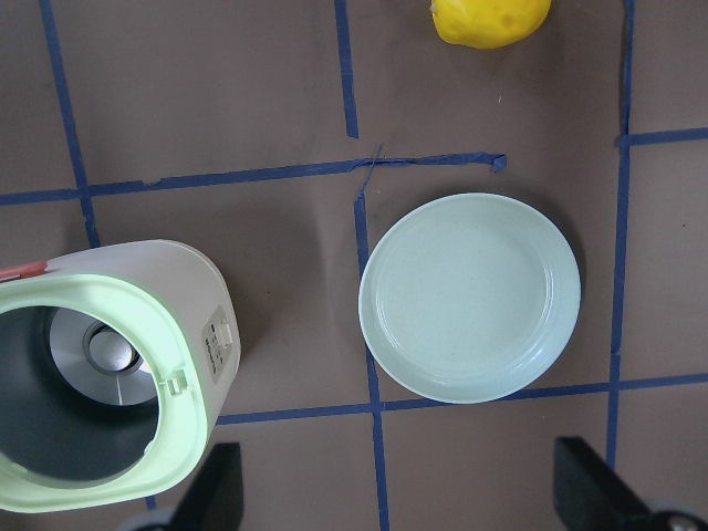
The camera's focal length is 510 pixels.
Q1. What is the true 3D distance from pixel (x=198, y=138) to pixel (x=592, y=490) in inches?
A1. 16.2 in.

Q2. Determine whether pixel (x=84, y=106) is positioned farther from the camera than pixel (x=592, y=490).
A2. Yes.

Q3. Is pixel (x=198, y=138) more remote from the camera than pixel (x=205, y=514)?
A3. Yes.

